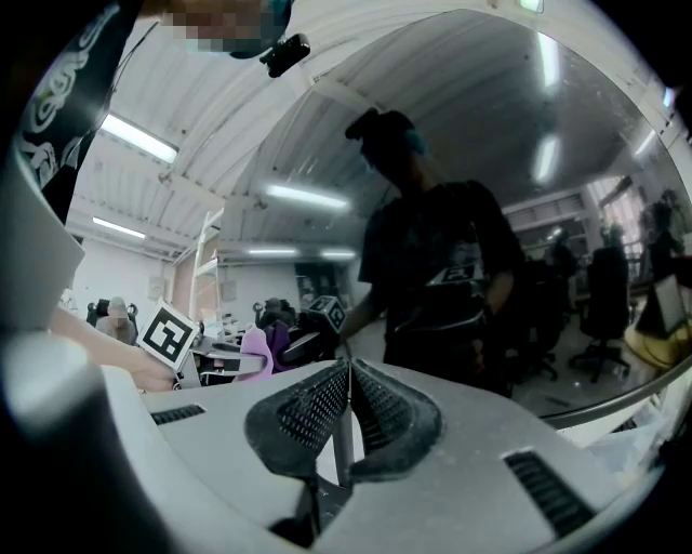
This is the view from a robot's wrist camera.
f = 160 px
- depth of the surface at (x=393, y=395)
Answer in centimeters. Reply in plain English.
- The surface at (x=393, y=395) appears at a camera distance of 7 cm.
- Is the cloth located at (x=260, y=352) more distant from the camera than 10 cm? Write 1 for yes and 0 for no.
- 1
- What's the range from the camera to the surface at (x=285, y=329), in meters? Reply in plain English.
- The camera sees the surface at (x=285, y=329) at a depth of 0.29 m.
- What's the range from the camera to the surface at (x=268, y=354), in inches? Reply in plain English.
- The z-distance from the camera to the surface at (x=268, y=354) is 10 in.
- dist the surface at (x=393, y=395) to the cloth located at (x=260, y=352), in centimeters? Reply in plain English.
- As the crow flies, the surface at (x=393, y=395) to the cloth located at (x=260, y=352) is 26 cm.
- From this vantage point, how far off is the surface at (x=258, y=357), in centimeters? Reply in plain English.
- The surface at (x=258, y=357) is at a depth of 24 cm.
